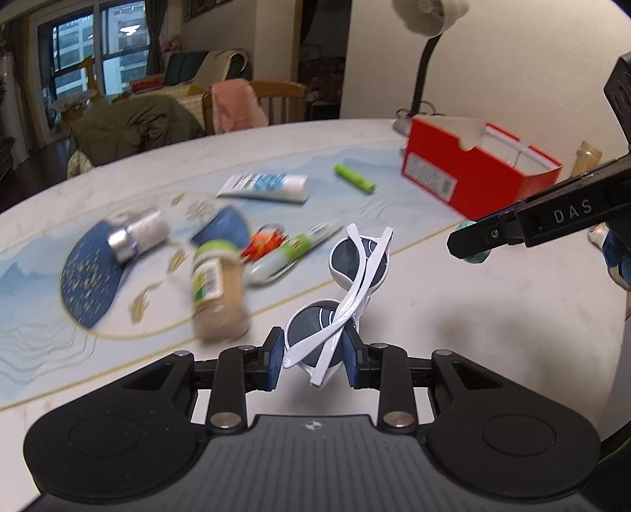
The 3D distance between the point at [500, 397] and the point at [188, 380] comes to 3.6 inches.
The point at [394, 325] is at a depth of 10.1 inches.
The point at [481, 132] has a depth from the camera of 21.8 inches.
